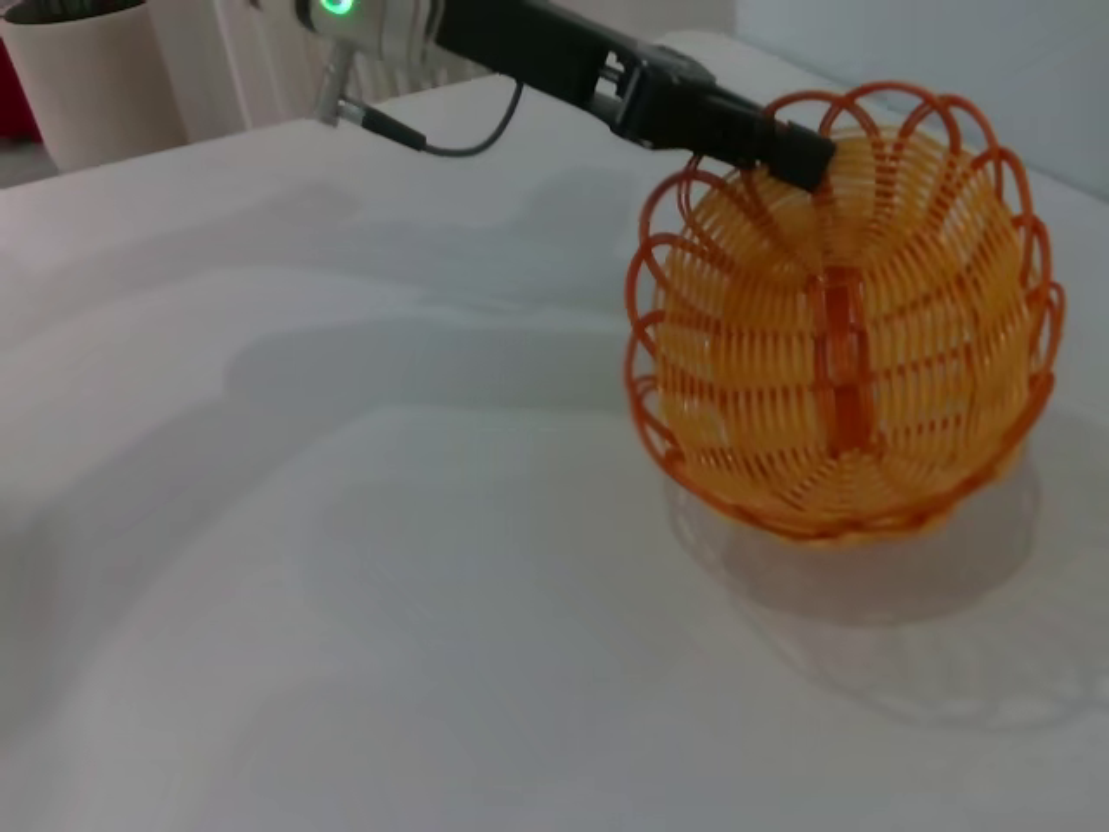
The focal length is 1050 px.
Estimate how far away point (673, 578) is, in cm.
33.9
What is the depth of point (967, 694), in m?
0.294
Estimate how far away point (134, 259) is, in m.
0.569
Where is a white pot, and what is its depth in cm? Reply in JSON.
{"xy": [89, 78], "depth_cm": 154.6}
